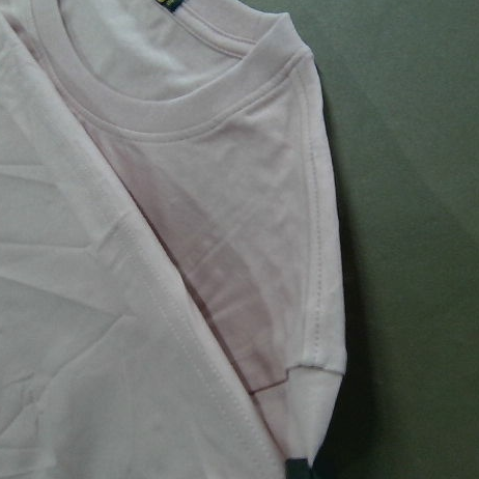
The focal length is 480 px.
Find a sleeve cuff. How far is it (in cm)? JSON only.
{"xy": [314, 396], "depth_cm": 17.7}
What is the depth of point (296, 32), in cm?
21.9
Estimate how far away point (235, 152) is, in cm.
22.5
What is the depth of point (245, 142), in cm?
22.4
